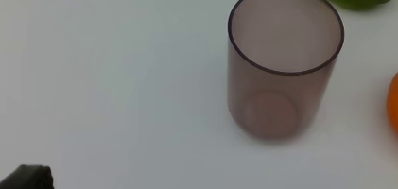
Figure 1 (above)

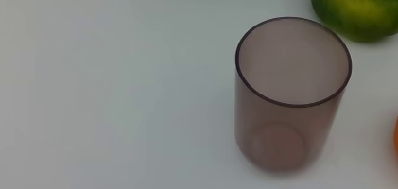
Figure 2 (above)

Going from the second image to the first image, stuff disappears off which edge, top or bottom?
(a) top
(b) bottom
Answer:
a
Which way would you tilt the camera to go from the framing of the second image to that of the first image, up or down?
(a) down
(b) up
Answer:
a
